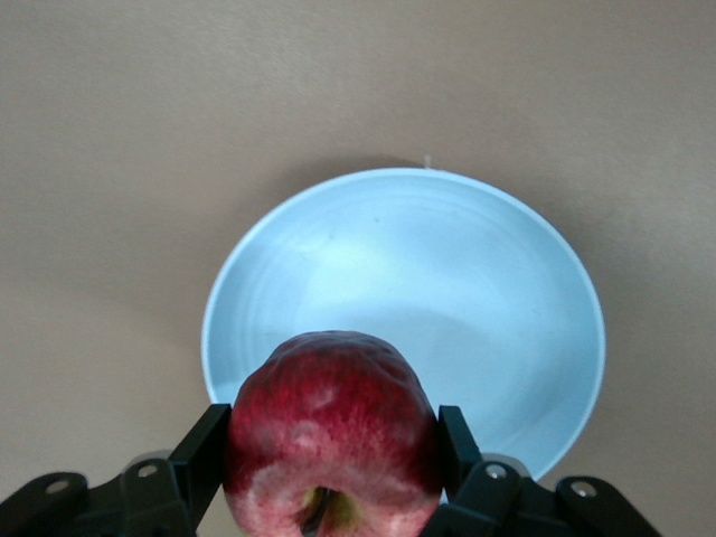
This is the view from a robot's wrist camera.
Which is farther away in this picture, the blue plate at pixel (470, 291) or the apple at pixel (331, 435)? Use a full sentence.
Between the blue plate at pixel (470, 291) and the apple at pixel (331, 435), the object deeper in the scene is the blue plate.
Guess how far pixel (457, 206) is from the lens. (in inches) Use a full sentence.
The estimated depth of pixel (457, 206) from the camera is 8in.
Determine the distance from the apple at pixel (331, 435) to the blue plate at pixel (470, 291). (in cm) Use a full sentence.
The Euclidean distance from the apple at pixel (331, 435) to the blue plate at pixel (470, 291) measures 13cm.
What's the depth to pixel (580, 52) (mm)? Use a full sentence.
The camera sees pixel (580, 52) at a depth of 194mm.
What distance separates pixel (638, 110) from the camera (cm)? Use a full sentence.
The distance between the lens and pixel (638, 110) is 20cm.
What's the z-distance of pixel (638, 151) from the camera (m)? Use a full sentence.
The distance from the camera to pixel (638, 151) is 0.21m.
